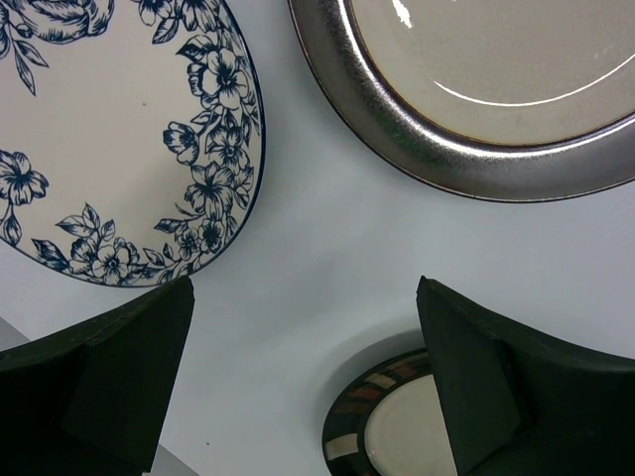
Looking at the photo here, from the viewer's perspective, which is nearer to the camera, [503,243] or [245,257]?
[503,243]

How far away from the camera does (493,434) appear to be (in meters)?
0.085

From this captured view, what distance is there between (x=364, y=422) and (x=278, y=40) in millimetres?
268

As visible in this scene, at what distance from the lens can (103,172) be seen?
23.8 cm

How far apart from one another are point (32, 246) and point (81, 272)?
3.7 cm

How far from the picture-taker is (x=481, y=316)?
101 mm

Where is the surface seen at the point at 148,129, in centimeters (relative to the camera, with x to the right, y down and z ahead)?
(-10.0, -6.3, 22.3)

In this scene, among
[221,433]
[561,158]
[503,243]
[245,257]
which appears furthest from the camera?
[221,433]

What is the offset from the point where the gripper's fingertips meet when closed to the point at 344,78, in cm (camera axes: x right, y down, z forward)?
(1.8, -9.2, 3.0)

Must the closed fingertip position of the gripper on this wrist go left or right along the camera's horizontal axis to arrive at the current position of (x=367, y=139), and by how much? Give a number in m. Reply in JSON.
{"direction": "right", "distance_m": 0.029}

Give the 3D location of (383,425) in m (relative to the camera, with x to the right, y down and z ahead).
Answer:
(0.049, 0.146, 0.302)

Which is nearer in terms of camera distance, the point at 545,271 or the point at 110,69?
the point at 110,69

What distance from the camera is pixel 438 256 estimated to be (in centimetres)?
24.3

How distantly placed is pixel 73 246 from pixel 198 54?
15.4cm

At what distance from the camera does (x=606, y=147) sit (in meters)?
0.185

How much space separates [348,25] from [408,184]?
0.091m

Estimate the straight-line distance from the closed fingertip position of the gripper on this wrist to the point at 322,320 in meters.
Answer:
0.133

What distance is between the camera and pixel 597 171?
0.186 m

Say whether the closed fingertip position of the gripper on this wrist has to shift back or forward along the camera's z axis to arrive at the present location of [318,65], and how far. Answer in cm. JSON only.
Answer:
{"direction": "forward", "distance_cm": 2.7}

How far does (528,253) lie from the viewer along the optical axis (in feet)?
0.771

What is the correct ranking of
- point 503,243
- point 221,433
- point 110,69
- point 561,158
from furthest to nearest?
1. point 221,433
2. point 503,243
3. point 110,69
4. point 561,158

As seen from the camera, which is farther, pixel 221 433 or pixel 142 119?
pixel 221 433

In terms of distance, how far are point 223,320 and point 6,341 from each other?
0.199 m

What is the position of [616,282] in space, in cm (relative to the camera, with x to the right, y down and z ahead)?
(18.2, 2.7, 23.6)

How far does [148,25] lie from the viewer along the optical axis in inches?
7.84

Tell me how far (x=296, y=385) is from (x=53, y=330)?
20.4cm

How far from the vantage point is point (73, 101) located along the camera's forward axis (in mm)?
222
